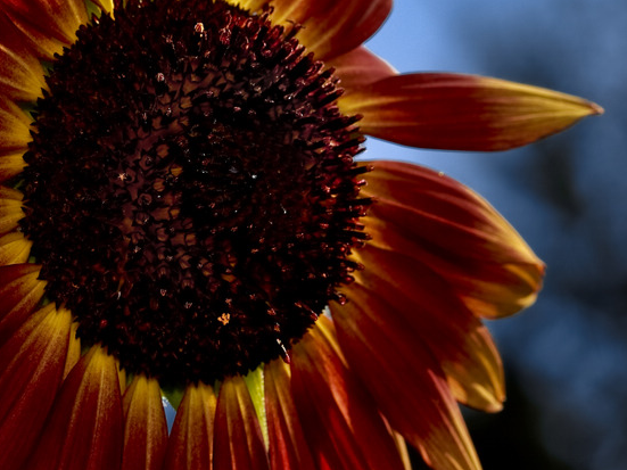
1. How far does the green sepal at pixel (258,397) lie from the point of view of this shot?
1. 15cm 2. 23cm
2.
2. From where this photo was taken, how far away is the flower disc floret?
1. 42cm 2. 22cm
2.
